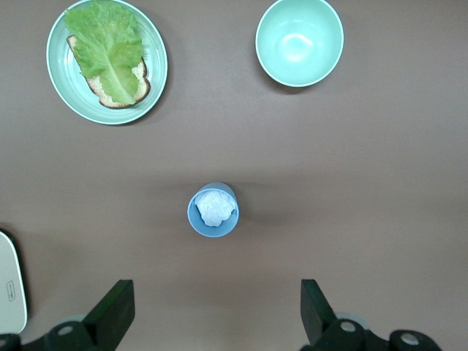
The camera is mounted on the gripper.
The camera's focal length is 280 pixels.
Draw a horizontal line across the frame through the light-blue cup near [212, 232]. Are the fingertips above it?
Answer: No.
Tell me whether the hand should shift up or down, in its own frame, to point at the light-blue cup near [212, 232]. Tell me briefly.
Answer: It's down.
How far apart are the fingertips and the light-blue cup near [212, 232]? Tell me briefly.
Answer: Looks like 29.3 cm.
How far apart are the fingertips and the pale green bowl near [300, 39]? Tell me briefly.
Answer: Looks like 43.9 cm.
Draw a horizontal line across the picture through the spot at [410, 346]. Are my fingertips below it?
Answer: No.
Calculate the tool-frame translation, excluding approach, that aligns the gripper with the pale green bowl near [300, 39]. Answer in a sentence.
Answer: It's 11.6 cm to the right and 26.6 cm up in the gripper's frame.
